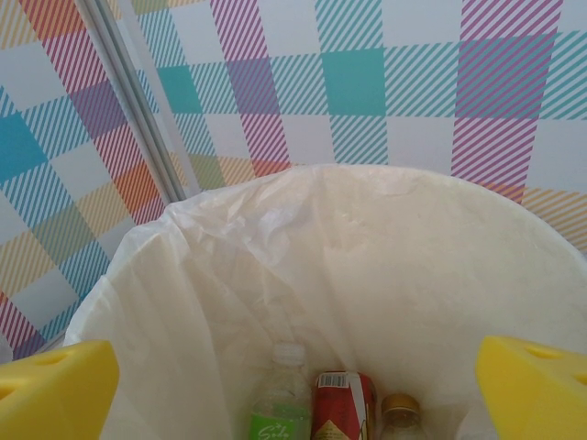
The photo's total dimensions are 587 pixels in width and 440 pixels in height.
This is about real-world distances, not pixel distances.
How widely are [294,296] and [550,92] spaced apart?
0.345 m

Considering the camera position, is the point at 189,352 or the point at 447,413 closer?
the point at 189,352

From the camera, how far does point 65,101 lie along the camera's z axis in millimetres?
634

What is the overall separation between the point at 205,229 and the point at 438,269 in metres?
0.187

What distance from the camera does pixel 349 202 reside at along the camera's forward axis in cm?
30.3

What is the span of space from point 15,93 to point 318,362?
618mm

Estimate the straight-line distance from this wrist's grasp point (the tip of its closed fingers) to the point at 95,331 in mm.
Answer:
151

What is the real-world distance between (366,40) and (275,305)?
0.341 m

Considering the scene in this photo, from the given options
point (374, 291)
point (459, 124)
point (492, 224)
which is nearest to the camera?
point (492, 224)

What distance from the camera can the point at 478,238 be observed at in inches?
9.61

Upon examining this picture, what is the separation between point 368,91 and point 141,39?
43.6cm

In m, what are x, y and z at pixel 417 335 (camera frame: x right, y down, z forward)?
(0.121, 0.107, 0.338)

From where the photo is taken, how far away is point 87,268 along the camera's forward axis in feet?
2.365

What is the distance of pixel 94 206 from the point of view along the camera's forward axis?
71.2cm

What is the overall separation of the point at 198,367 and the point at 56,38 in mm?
621

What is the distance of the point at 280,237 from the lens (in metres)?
0.311

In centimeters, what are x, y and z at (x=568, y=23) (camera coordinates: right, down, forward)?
(26.7, -19.0, 34.3)

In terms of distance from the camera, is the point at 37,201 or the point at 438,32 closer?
the point at 438,32

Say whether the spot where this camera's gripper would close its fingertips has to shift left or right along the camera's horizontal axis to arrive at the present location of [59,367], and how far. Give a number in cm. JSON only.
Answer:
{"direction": "left", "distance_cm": 4.9}

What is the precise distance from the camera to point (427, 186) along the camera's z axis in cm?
26.1

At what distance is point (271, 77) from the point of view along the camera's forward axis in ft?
1.807

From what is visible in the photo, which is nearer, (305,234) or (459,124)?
(305,234)

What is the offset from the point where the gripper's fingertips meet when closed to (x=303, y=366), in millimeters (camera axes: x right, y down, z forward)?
(13, 114, 276)

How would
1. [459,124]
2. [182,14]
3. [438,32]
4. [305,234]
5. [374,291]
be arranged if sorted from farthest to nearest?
1. [182,14]
2. [459,124]
3. [438,32]
4. [374,291]
5. [305,234]

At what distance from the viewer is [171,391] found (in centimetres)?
25.7

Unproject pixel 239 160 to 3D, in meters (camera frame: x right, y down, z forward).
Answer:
(-0.095, -0.116, 0.692)

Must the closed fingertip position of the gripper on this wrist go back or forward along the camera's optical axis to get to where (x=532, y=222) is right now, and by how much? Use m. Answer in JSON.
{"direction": "forward", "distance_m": 0.105}
